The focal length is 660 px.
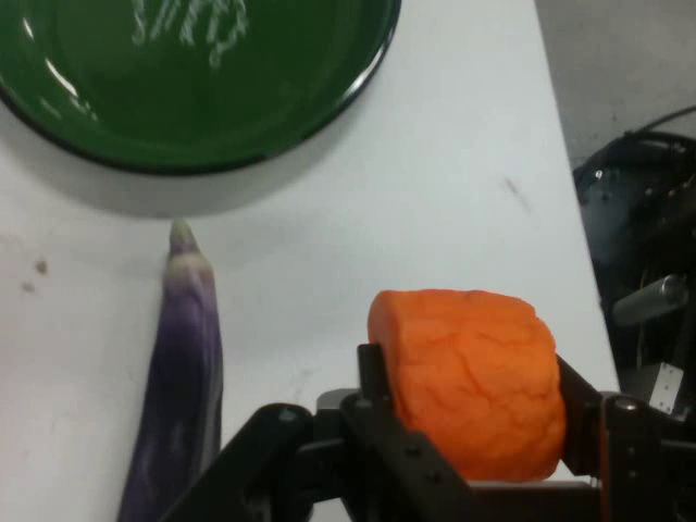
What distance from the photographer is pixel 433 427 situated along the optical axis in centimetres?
13.9

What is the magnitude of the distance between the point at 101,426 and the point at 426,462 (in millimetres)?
244

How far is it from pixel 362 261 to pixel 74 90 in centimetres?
17.0

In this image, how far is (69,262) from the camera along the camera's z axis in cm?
32.6

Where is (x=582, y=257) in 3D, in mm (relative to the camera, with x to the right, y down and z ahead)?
(119, -2, 338)

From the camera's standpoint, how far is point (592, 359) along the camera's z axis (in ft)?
1.071

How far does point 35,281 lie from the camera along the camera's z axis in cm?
32.4

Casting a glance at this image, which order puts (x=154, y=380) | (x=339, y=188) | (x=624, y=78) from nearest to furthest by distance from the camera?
(x=154, y=380) → (x=339, y=188) → (x=624, y=78)

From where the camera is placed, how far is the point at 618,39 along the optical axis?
1.192 metres

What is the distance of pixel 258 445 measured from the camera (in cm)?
12.0

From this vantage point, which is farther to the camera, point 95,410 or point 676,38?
point 676,38

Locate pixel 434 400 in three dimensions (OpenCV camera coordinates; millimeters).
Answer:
(18, 30, 142)

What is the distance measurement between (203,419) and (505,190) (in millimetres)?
188

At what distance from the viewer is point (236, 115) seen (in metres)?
0.341

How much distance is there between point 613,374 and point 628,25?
1.067m

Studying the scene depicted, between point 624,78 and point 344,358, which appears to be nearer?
point 344,358

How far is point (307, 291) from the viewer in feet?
1.076

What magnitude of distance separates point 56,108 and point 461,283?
21.8 centimetres

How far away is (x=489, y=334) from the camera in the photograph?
15.6 cm

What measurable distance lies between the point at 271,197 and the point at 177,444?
5.09 inches

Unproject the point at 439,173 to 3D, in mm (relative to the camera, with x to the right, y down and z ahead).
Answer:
(48, -46, 345)

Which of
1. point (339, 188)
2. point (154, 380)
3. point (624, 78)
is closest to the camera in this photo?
point (154, 380)
